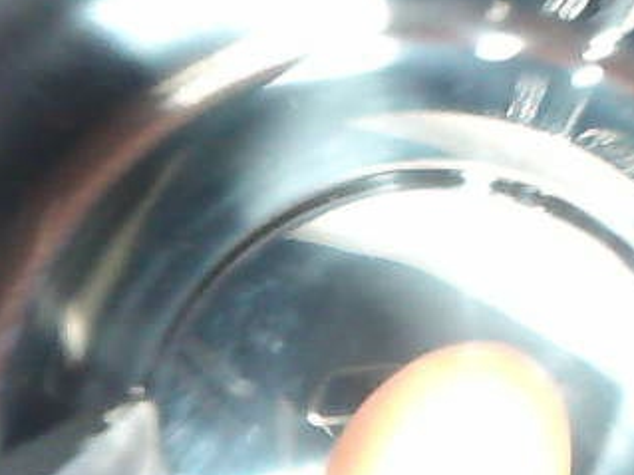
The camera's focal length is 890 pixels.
Question: How much distance separates the camera from the shiny pot floor at (189, 28)?
Answer: 5.8 in.

Question: Which is the far one, the spot at (362, 346) or the spot at (34, 446)?
Answer: The spot at (362, 346).

Question: What's the depth of the spot at (525, 197) in this frame?
Answer: 7.7 in.

Question: What is the direct line distance between the spot at (362, 346) and the shiny pot floor at (189, 28)?
Answer: 3.2 in.

Question: The spot at (311, 247) nearer to the lens than the spot at (422, 444)?
Answer: No.

